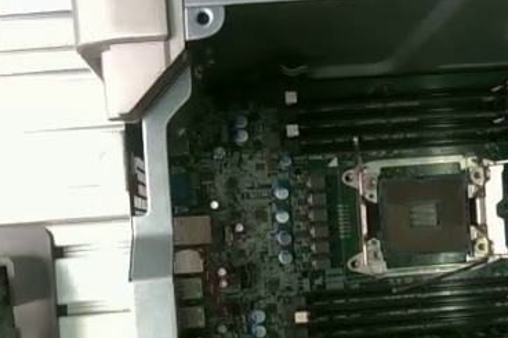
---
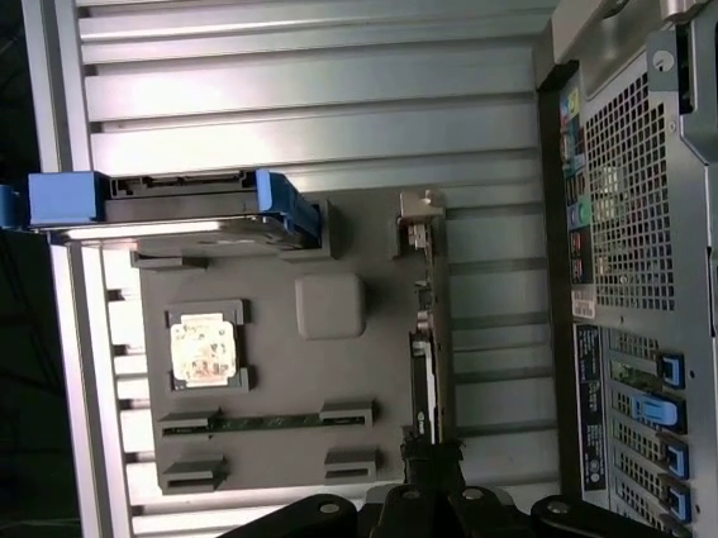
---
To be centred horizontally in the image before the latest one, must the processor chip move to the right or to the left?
left
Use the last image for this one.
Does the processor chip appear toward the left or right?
left
